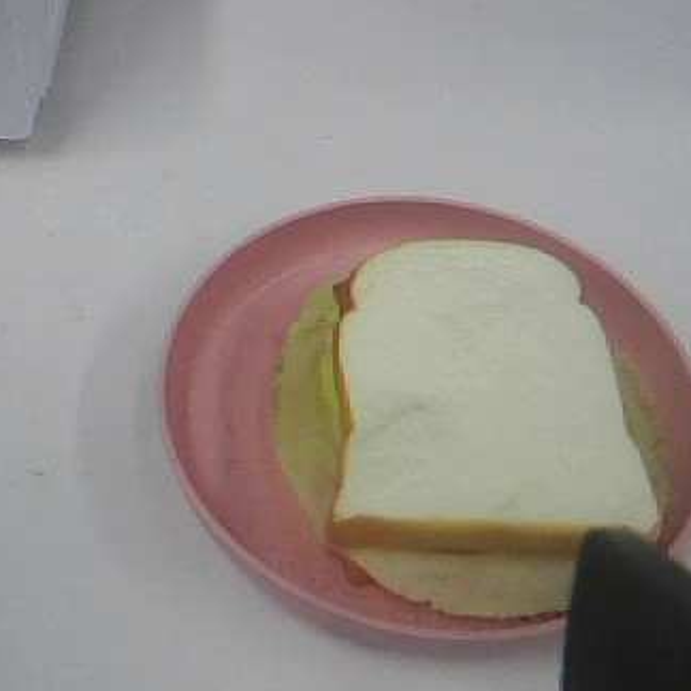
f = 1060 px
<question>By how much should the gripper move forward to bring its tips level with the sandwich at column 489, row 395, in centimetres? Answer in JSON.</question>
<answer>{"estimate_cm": 25}</answer>
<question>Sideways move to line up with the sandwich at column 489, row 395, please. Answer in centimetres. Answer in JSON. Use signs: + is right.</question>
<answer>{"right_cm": 9}</answer>
